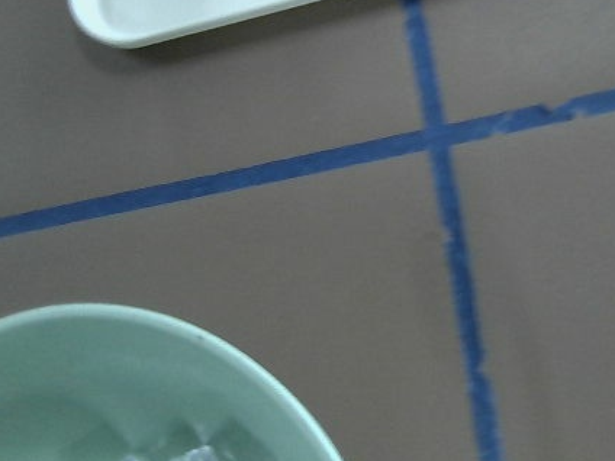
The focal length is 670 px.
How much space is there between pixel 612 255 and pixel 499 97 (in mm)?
84

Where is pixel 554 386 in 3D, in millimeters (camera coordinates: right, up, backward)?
(103, -65, -278)

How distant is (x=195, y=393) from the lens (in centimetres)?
19.9

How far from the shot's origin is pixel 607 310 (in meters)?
0.28

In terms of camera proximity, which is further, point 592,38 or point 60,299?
point 60,299

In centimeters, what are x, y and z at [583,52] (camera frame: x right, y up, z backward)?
(12.2, 7.9, -29.4)

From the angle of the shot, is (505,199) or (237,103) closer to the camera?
(505,199)

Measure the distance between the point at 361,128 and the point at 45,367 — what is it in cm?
17.6

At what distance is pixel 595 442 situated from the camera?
272mm

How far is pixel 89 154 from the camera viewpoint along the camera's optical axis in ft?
1.11

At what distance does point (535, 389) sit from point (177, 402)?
0.16 m

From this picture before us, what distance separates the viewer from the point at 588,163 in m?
0.29

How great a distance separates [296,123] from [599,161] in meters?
0.14

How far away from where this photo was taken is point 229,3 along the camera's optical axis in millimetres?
328

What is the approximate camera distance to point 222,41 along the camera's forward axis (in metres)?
0.33

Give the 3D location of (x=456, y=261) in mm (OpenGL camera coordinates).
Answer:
(65, -14, -293)

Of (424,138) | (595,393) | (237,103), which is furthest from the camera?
(237,103)

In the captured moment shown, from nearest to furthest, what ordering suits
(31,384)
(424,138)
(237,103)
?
(31,384), (424,138), (237,103)

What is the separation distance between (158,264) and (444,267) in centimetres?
13.4

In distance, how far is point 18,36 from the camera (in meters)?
0.36

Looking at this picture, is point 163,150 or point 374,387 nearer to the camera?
point 374,387

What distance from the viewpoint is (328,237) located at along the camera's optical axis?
0.31 meters

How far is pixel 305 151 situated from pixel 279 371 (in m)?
0.10
